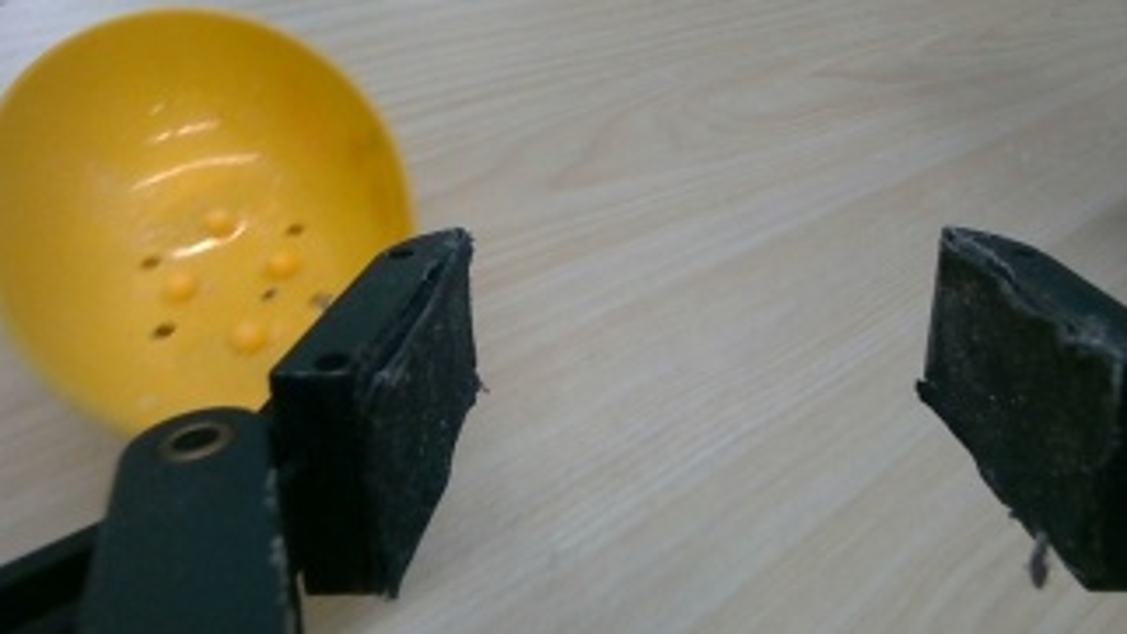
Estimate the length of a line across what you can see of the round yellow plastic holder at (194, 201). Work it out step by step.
Actual size ≈ 8.8 cm
Opposite edges: (32, 364), (307, 50)
Size in pixels = √((307 − 32)² + (364 − 50)²) = 417 px
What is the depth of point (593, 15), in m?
0.351
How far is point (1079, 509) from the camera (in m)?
0.072
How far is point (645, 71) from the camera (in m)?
0.327
